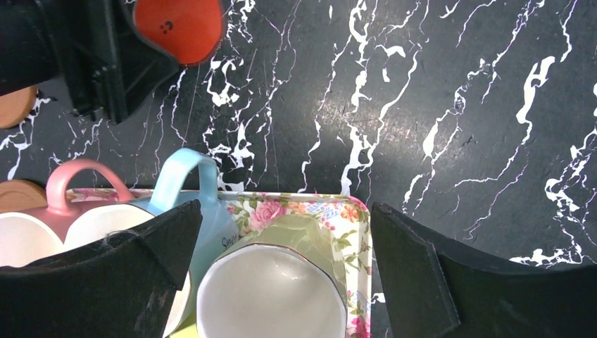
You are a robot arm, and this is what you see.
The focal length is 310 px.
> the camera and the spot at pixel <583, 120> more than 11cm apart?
yes
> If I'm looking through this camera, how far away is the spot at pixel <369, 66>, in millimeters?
249mm
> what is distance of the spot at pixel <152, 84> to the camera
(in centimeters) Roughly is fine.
25cm
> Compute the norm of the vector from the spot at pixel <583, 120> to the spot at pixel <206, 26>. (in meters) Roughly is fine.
0.31m
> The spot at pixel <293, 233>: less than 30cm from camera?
yes
